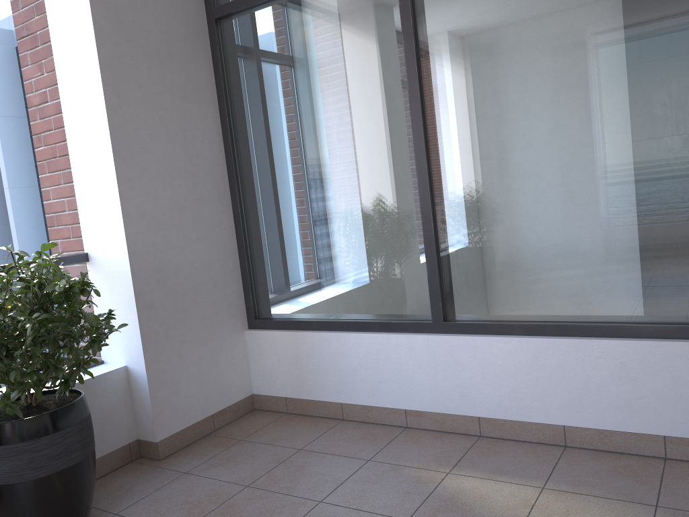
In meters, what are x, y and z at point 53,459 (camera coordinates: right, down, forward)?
(-1.11, 0.77, 2.28)

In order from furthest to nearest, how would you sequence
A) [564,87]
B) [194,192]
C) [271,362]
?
[271,362] > [194,192] > [564,87]

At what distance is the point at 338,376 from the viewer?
3.32m

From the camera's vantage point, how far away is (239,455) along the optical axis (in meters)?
3.03

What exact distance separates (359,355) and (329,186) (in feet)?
3.05

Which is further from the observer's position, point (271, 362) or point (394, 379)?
point (271, 362)

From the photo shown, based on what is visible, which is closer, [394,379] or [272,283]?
[394,379]

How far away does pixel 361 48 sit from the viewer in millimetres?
3023

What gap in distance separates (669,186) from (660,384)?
31.8 inches

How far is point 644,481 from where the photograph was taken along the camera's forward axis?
7.61ft

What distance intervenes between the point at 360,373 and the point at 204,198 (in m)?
1.33

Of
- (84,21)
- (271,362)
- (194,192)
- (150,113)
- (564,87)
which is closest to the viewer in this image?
(564,87)

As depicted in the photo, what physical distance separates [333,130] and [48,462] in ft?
6.64

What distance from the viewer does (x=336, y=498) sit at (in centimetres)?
247

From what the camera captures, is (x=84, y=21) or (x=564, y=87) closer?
(x=564, y=87)

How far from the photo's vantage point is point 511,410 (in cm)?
281

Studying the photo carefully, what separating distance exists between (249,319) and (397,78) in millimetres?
1683

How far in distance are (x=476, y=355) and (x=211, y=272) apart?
5.13 ft

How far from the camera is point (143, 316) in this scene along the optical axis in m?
3.03

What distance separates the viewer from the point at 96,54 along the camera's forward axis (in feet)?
9.45

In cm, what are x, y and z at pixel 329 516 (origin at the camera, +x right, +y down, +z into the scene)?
(-6, 101, 234)

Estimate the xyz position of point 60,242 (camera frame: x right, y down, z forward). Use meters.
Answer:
(-1.55, -0.09, 3.26)

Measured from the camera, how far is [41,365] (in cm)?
237
